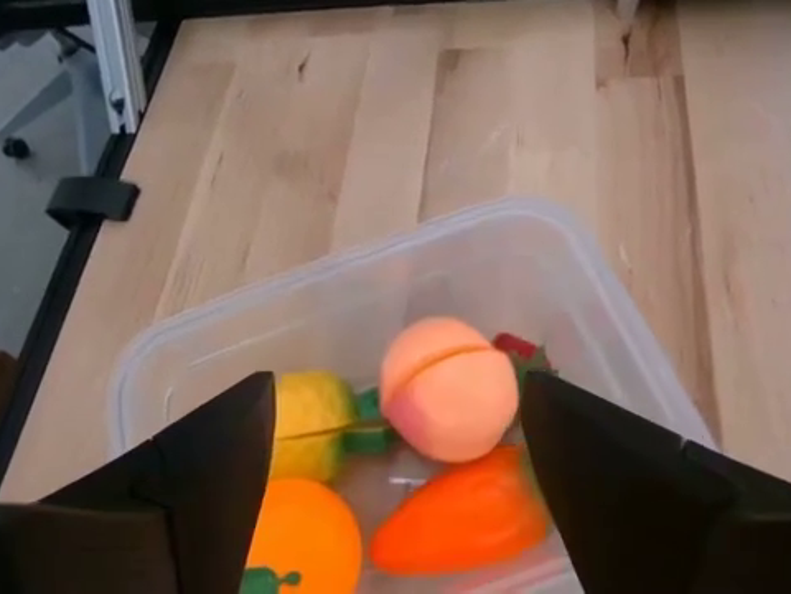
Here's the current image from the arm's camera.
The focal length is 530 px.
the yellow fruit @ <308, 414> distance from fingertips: 10.9 centimeters
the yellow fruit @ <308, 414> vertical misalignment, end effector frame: down: 6.1 centimeters
